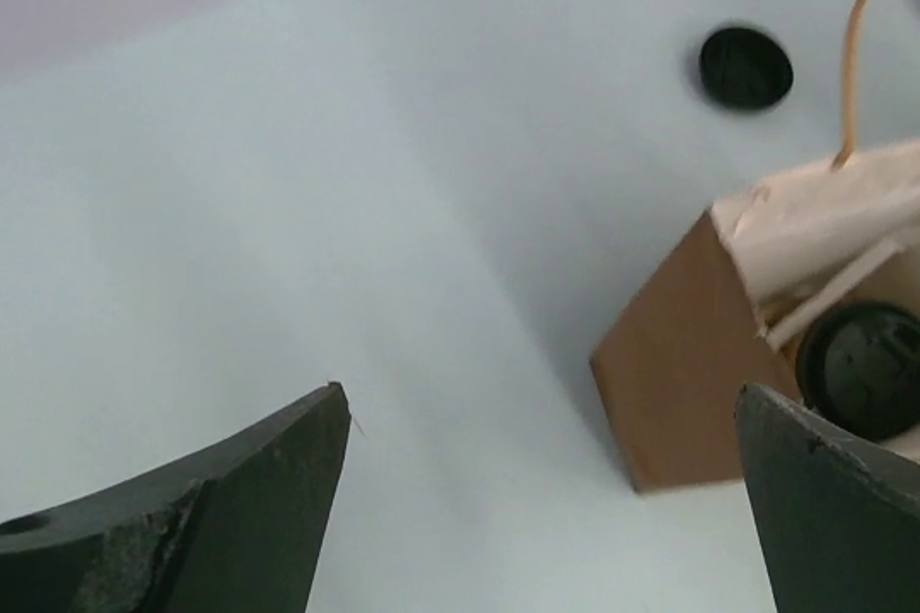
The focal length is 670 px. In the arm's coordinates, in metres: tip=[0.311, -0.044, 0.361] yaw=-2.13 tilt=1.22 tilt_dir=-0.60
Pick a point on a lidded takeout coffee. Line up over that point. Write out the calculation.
Lidded takeout coffee: at (867, 369)
Spot straight below the gripper: (497, 507)
Gap right in the image ≈ 0.224 m
Gap up in the image ≈ 0.074 m
Image right, in the arm's axes = (cos(yaw), sin(yaw)) = (cos(-2.13), sin(-2.13)) = (-0.531, -0.848)
Image up, in the arm's axes = (-sin(yaw), cos(yaw)) = (0.848, -0.531)
Move = gap right × image right + gap up × image up = 0.224 × (-0.531, -0.848) + 0.074 × (0.848, -0.531) = (-0.056, -0.229) m
Goal = tip + move = (0.311, -0.044) + (-0.056, -0.229) = (0.255, -0.273) m
Distance to move = √((-0.056)² + (-0.229)²) = 0.236 m
Lined up before moving (within 0.02 m)? 0.236 ≥ 0.02, so no
